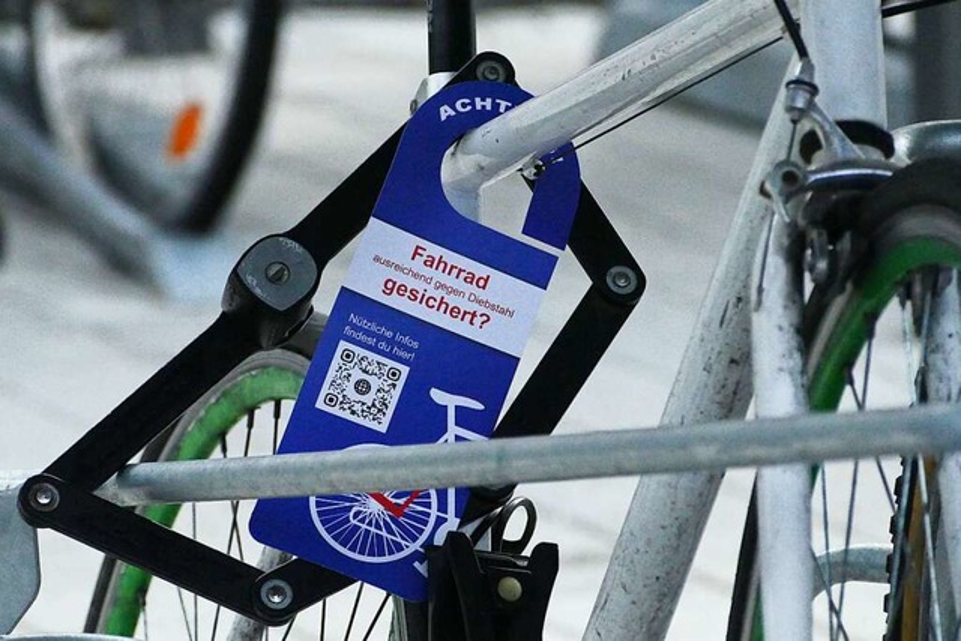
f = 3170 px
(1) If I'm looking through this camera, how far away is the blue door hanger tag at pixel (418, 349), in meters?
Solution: 1.435 m
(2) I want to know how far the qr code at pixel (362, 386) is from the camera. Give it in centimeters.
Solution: 143.4 cm
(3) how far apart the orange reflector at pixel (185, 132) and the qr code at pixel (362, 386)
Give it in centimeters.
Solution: 221.2 cm
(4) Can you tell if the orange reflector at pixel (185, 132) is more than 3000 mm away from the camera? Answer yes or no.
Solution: yes
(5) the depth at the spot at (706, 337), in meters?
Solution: 1.374 m
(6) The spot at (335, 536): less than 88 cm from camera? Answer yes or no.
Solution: no
